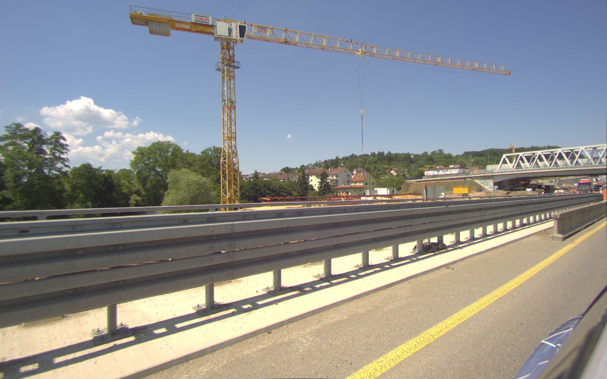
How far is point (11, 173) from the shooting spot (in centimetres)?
4801

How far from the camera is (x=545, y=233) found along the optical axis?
10315 mm

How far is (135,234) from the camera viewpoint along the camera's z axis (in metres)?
30.5

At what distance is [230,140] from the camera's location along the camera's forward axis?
48278 mm

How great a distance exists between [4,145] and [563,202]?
71588mm

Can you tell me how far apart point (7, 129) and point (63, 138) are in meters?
8.44

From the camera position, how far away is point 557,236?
30.3 feet

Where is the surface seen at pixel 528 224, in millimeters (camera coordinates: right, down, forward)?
(8813, 1437, 12081)

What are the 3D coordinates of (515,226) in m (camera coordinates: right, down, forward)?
(7.90, 1.43, 11.47)

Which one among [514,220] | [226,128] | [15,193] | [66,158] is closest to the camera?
[514,220]

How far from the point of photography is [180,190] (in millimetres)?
64902

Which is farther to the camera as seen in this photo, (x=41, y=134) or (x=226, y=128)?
(x=41, y=134)

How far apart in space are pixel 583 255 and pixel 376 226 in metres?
5.26

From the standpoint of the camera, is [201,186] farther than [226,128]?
Yes

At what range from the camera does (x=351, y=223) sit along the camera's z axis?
16.4 feet

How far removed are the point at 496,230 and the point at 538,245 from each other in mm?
2116

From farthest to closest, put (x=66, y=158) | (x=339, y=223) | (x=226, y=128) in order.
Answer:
1. (x=66, y=158)
2. (x=226, y=128)
3. (x=339, y=223)

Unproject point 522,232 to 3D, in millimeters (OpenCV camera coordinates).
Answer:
(7152, 1435, 10061)

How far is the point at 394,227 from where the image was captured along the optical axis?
18.9 ft

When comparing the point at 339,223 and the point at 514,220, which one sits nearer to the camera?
the point at 339,223

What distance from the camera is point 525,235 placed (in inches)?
375

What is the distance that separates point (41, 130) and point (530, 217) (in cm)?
7398

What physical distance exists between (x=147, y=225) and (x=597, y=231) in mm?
14049
